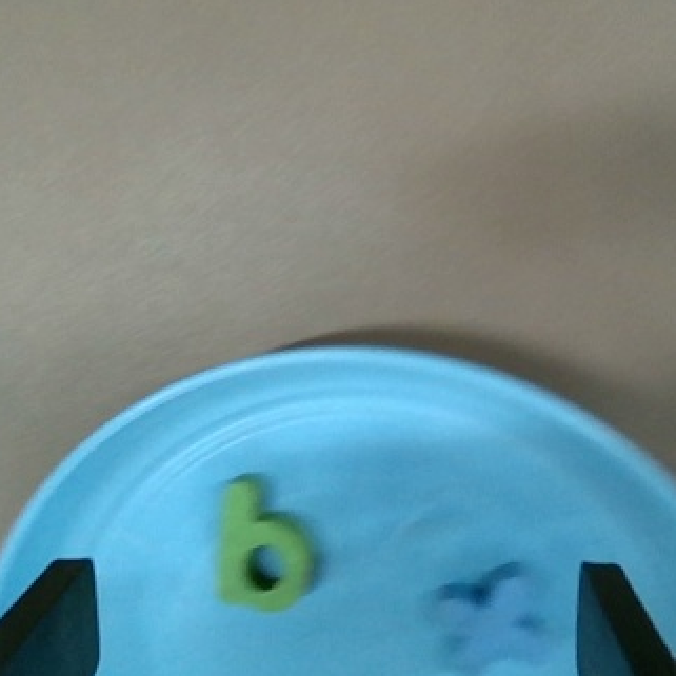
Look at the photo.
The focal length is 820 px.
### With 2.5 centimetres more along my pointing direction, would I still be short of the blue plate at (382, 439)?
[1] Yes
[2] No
1

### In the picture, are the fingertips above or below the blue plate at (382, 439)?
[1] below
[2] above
1

